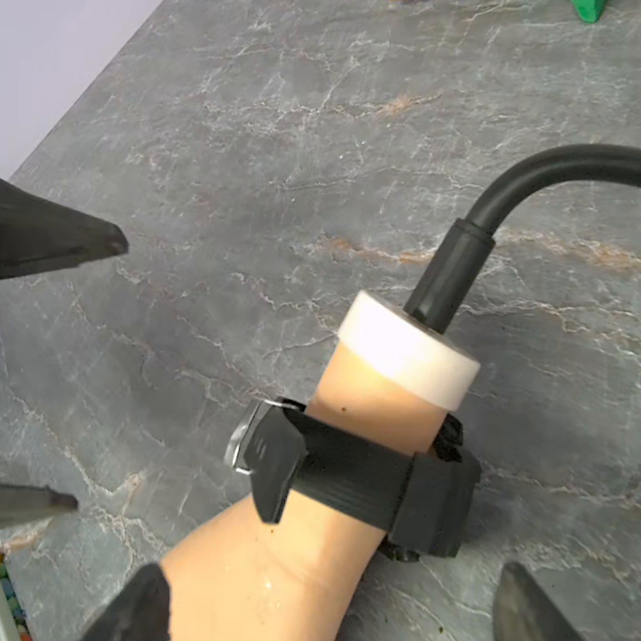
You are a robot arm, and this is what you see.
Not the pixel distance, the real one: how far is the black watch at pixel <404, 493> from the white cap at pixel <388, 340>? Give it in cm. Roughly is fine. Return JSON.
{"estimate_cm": 4}
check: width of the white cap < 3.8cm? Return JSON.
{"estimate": true}
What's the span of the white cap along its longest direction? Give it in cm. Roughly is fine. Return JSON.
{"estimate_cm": 5}
